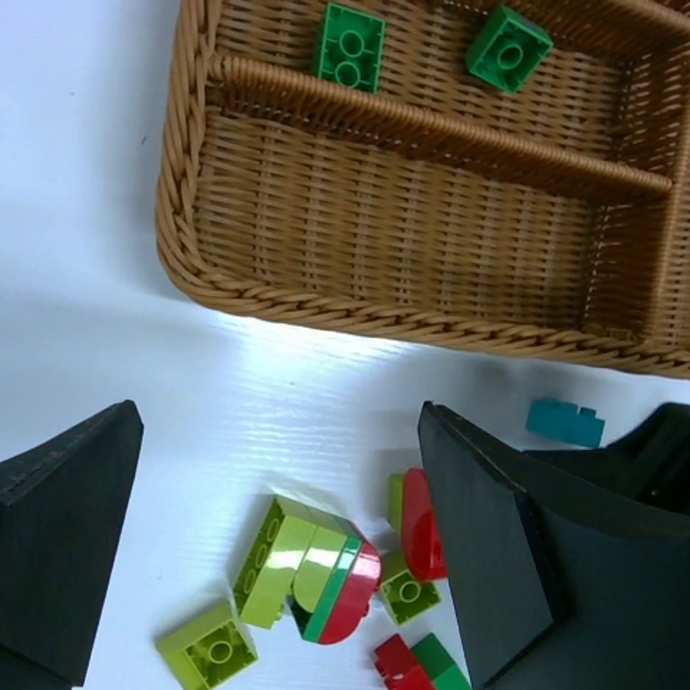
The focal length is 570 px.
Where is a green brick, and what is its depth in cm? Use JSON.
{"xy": [509, 49], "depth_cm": 30.8}
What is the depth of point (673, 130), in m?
0.309
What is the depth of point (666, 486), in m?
0.236
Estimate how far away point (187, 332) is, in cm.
30.7
